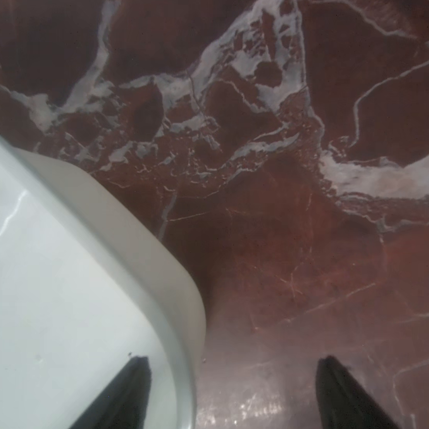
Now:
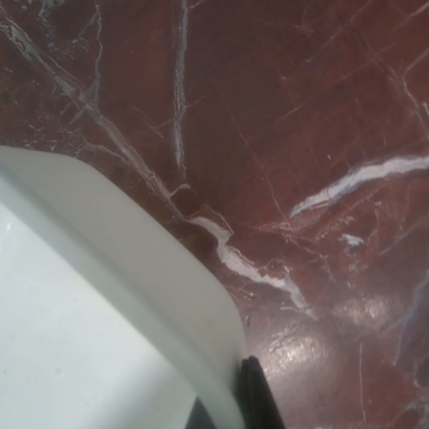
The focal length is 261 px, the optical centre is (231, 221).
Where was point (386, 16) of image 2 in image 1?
[389, 306]
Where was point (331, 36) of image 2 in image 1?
[320, 305]
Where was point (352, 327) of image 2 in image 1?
out of view
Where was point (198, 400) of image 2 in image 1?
moved
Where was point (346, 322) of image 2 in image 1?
out of view
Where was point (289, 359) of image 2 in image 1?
out of view
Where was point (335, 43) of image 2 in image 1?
[323, 313]
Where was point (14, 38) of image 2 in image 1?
out of view
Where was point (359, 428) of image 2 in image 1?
out of view
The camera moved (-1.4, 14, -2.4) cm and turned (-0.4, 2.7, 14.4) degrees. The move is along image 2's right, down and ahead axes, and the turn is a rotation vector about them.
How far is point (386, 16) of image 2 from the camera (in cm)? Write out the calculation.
In image 1: (389, 306)
Lens distortion: small, but non-square pixels can throw off triangulation
Depth ~ 16.4 cm
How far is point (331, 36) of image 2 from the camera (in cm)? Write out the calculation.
In image 1: (320, 305)
Lens distortion: small, but non-square pixels can throw off triangulation
Depth ~ 16.8 cm
